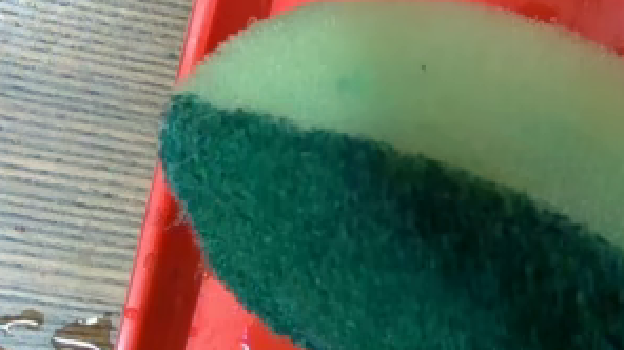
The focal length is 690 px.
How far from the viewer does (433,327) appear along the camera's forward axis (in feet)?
0.242

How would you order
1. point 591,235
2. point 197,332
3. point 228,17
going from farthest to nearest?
1. point 197,332
2. point 228,17
3. point 591,235

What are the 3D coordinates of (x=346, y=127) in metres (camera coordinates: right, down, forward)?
(0.004, -0.005, 0.074)

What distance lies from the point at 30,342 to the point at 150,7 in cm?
8.5

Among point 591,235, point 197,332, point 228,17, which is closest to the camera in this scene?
point 591,235

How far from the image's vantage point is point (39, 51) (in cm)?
15.8

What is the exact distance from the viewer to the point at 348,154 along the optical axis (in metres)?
0.073

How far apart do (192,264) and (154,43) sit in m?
0.050

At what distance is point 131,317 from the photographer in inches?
6.11

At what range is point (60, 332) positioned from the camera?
0.175 m

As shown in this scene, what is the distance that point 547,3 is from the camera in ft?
0.491

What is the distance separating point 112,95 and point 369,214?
102 mm

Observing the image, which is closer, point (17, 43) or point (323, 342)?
point (323, 342)

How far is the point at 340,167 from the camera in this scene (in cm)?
7.3

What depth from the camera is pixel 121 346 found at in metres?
0.157

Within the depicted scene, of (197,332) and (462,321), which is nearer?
(462,321)

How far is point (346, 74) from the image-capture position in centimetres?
7.7

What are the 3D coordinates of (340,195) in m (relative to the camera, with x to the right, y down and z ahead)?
(0.003, 0.002, 0.074)

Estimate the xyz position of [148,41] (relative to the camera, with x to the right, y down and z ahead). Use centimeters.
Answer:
(-3.4, -2.9, 15.7)

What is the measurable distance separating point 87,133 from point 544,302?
120mm

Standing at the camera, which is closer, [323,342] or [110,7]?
[323,342]
